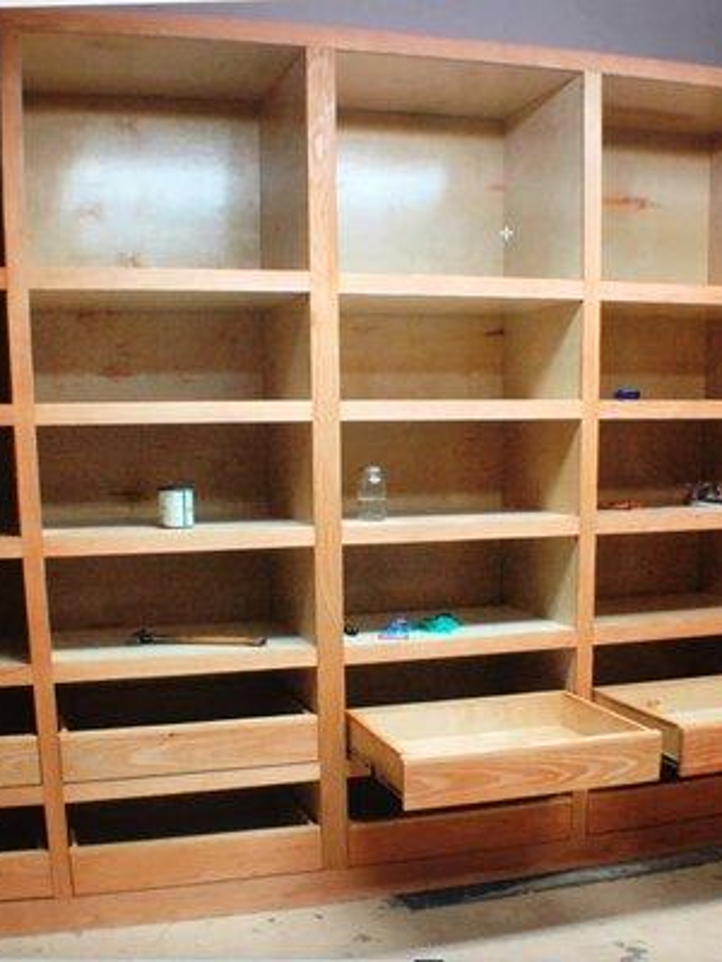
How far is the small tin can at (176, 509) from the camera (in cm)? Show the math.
Opposite edges: (176, 485), (176, 529)
Real span ≈ 11.2 cm
Span in the image = 529 − 485 = 44 px
Focal length ≈ 830 px
Distance from the camera = focal length × real span / span in the image = 830 × 11.2 / 44 = 211.3 cm
